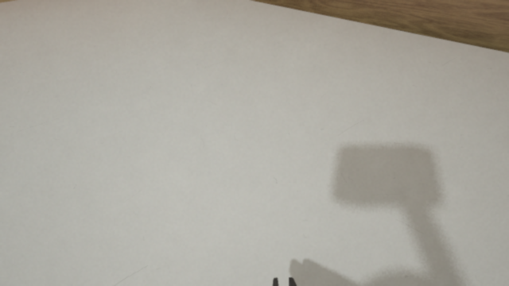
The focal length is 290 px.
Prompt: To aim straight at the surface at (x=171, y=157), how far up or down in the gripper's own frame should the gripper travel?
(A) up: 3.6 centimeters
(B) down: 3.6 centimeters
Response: (A)

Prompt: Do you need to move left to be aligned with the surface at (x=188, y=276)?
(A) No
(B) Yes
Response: (B)

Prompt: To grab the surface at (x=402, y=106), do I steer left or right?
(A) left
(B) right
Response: (B)

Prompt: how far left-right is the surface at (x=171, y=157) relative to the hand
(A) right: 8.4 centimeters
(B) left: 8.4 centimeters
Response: (B)

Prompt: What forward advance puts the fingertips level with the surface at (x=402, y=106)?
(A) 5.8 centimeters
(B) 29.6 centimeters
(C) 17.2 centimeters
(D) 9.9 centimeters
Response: (C)

